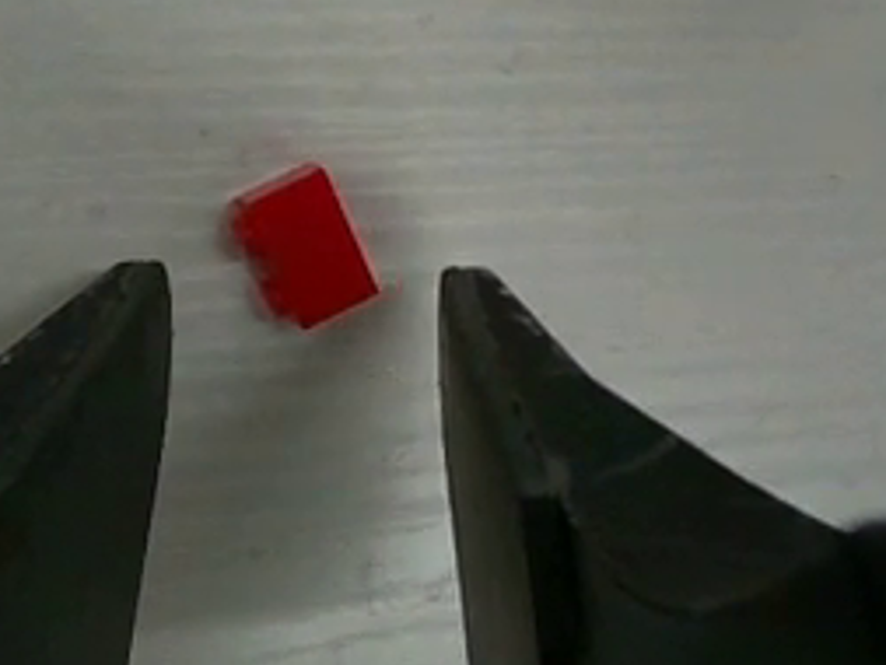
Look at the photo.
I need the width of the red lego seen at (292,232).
1.2 centimeters

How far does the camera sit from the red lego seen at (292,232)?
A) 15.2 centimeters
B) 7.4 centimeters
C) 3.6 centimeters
A) 15.2 centimeters

